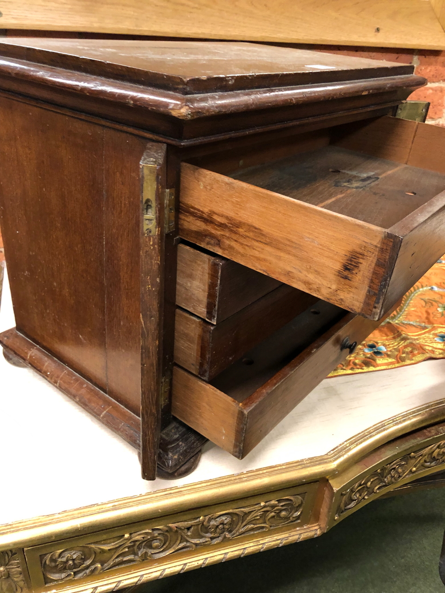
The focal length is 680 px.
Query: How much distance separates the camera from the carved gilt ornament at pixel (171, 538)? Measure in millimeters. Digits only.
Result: 754
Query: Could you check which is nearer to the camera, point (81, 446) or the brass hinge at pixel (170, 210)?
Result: brass hinge at pixel (170, 210)
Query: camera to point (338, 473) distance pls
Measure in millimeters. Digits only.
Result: 793
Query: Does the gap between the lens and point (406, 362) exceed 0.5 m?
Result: yes
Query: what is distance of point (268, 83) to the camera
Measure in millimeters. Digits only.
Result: 640
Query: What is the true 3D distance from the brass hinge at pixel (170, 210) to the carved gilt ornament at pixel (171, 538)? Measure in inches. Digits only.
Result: 14.7
